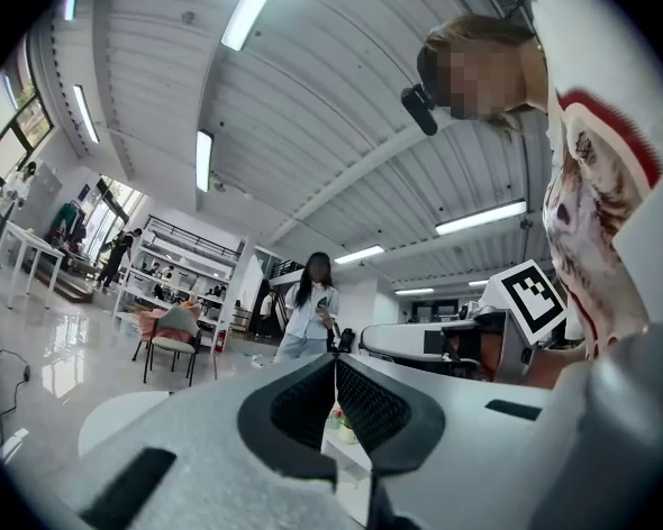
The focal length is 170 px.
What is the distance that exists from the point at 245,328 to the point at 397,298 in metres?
5.275

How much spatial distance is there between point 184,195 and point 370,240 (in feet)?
13.719

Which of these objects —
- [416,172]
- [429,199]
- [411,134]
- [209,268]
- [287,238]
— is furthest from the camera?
[209,268]

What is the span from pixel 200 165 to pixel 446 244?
4219 millimetres

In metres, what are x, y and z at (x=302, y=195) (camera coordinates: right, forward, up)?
(-0.478, 2.714, 1.157)

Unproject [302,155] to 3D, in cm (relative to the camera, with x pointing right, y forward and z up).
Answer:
(-37.3, 198.6, 142.6)

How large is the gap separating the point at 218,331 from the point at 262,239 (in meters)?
2.392

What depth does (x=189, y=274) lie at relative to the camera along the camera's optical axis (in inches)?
105.90

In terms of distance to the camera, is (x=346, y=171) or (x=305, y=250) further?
(x=305, y=250)

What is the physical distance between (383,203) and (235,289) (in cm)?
338.2

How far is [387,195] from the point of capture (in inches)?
92.35

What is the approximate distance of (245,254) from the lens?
3759 millimetres

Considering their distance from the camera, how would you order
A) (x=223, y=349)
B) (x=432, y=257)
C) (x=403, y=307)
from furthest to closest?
(x=403, y=307) > (x=432, y=257) > (x=223, y=349)

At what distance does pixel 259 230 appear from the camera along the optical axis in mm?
4090

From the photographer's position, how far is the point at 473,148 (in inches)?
52.23

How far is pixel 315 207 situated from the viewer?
265.2cm

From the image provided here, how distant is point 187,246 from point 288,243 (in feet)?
7.759

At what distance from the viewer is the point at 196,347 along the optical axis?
4.573 feet

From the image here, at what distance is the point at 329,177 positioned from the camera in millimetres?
2274

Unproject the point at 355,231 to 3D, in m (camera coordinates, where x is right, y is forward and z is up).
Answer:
(0.484, 3.360, 0.670)

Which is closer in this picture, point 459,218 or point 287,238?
point 459,218

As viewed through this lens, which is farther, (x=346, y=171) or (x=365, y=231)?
(x=365, y=231)

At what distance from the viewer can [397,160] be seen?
1.781 metres
